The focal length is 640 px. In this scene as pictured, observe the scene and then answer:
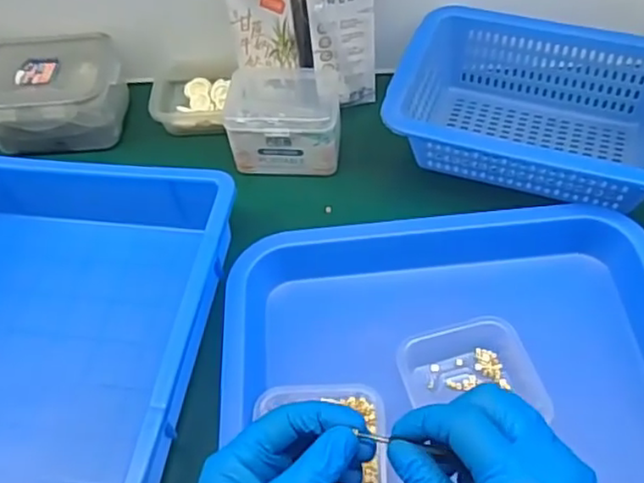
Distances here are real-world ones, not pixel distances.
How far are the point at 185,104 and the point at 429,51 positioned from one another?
23.3 cm

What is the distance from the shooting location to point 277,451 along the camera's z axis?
307 mm

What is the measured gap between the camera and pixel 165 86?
0.603m

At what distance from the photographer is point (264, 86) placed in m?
0.579

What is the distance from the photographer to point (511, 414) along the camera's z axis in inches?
11.06

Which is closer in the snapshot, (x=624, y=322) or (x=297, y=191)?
(x=624, y=322)

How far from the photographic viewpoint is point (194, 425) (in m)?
0.435

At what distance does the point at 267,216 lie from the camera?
622 mm

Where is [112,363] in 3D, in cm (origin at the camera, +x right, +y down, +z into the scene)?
(-15.0, 8.8, 46.2)

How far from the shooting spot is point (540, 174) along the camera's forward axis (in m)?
0.489

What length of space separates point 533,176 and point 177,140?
1.034ft

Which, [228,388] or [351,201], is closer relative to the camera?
[228,388]

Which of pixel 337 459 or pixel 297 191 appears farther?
pixel 297 191

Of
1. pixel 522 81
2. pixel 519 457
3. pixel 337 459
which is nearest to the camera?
pixel 519 457

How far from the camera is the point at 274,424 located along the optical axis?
308 millimetres

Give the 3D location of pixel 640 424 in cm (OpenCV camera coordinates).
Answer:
(20.4, 11.8, 40.8)

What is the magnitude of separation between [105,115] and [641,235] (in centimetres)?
44.6

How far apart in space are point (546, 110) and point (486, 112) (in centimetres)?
5.3

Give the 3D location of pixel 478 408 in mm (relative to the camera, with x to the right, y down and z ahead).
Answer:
(69, 74, 282)

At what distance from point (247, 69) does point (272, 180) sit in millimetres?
108

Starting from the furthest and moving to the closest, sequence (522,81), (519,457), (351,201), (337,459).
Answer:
(351,201) > (522,81) > (337,459) > (519,457)

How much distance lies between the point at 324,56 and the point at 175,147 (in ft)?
0.529

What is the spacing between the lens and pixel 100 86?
556 mm
